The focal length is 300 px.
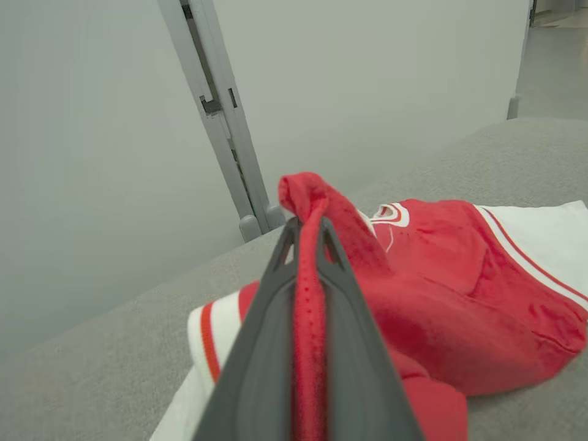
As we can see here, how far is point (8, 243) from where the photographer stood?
466mm

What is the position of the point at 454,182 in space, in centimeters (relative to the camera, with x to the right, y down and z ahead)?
(21.1, -5.0, 38.2)

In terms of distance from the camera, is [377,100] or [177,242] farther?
[377,100]

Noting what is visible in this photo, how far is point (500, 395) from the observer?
0.179m

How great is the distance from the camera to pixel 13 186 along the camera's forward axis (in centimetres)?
43.9

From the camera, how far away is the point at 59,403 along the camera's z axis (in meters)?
0.238

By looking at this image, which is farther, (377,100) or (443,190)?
(377,100)

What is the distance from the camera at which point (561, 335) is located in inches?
7.58

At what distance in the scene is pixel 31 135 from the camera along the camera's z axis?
0.424m

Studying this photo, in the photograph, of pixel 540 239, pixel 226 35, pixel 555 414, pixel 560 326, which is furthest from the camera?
pixel 226 35

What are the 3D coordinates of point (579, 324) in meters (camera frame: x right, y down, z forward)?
(0.195, 0.072, 0.194)

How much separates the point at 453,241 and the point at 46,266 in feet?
2.045

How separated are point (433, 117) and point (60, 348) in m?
0.916

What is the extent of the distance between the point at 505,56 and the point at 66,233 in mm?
1193

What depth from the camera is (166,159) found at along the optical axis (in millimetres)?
534

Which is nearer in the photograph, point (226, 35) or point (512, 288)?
point (512, 288)

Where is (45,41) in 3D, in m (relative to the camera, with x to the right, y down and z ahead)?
(-0.340, -0.244, 0.387)

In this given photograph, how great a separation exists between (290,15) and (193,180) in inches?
14.10

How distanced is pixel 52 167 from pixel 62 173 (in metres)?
0.015

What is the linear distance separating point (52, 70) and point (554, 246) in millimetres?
637

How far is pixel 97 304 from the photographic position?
581mm

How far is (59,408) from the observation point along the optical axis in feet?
0.773

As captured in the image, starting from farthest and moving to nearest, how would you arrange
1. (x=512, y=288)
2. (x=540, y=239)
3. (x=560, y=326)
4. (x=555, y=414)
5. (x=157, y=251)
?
1. (x=157, y=251)
2. (x=540, y=239)
3. (x=512, y=288)
4. (x=560, y=326)
5. (x=555, y=414)
